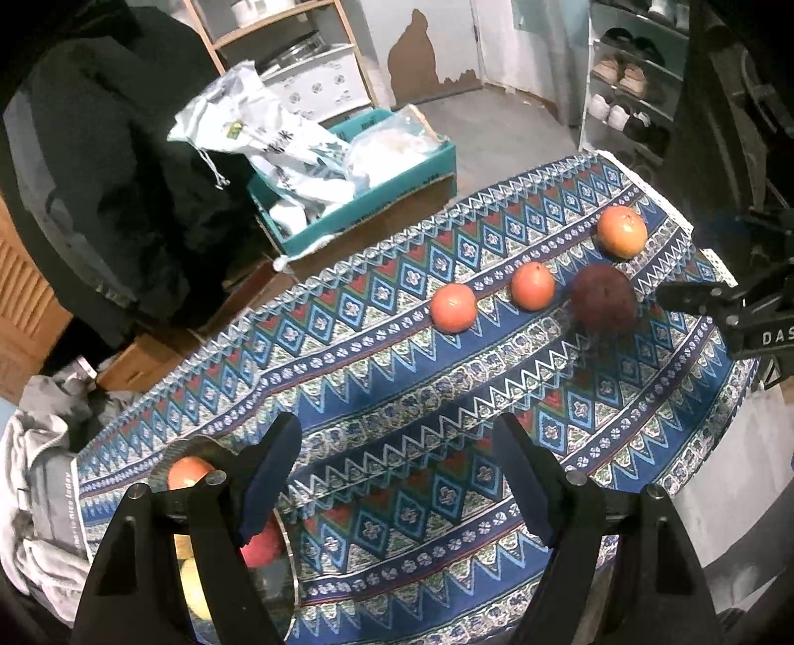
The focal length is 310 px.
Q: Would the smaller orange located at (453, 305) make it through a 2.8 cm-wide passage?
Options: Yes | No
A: No
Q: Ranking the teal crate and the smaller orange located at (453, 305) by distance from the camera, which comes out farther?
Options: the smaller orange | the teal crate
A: the teal crate
